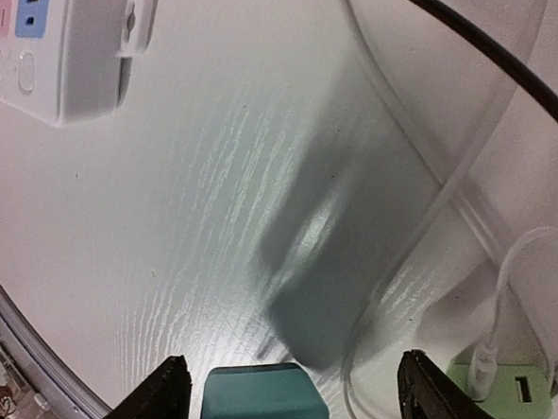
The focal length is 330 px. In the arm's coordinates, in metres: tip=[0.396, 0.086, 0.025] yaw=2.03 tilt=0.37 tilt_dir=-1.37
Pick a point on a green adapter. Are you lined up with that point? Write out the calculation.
Green adapter: at (511, 389)
Spot straight below the gripper: (318, 323)
Offset right in the image ~ 0.074 m
Offset up in the image ~ -0.005 m
Image right, in the arm's axes = (cos(yaw), sin(yaw)) = (cos(2.03), sin(2.03)) = (-0.443, 0.896)
Image up, in the arm's axes = (-sin(yaw), cos(yaw)) = (-0.896, -0.443)
Move = offset right * image right + offset up * image up = 0.074 * (-0.443, 0.896) + (-0.005) * (-0.896, -0.443) = (-0.028, 0.069) m
New position = tip + move = (0.396, 0.086) + (-0.028, 0.069) = (0.368, 0.155) m
Distance to move = sqrt((-0.028)**2 + 0.069**2) = 0.074 m
Lined up (within 0.02 m)? 0.074 >= 0.02, so no
